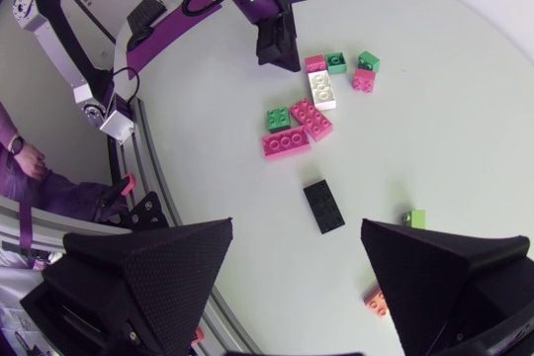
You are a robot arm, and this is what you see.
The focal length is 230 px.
**To set a sponge in the opposite half of the image from the lime brick at 415,217, should the robot put it in the right or left half?**
Left

**Shifting my gaze from the lime brick at 415,217 to the black brick at 324,206 in this shot, do my eyes move right or left?**
Left

